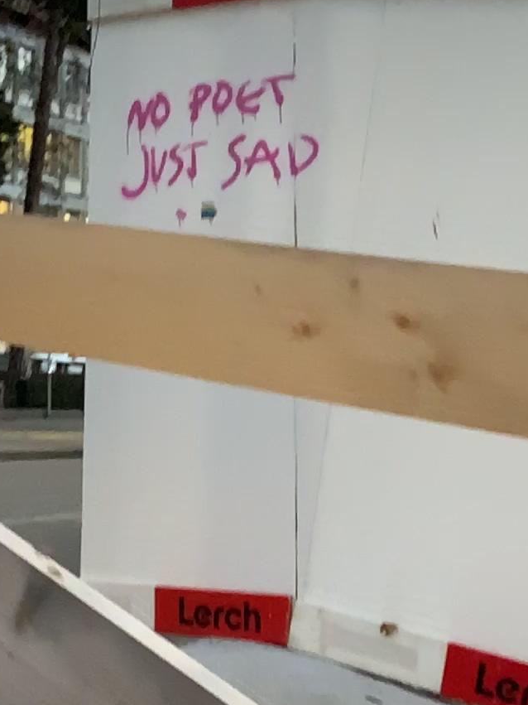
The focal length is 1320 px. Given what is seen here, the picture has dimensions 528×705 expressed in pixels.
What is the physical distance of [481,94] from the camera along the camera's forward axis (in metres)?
3.72

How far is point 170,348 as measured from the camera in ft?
3.96

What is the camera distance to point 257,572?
404 centimetres

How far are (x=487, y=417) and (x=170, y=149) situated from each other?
10.8 ft

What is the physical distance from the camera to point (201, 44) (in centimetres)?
414

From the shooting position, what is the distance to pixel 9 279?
1.29 metres

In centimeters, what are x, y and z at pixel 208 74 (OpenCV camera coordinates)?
(-18, -85, 414)

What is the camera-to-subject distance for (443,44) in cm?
376

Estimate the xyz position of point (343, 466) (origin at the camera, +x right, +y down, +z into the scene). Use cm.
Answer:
(24, 34, 393)

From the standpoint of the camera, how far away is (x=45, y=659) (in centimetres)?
102

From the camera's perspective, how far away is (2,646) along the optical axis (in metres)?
1.05

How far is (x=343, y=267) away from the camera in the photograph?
3.72 ft

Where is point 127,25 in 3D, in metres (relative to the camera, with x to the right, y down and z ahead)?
(-0.44, -1.04, 4.29)
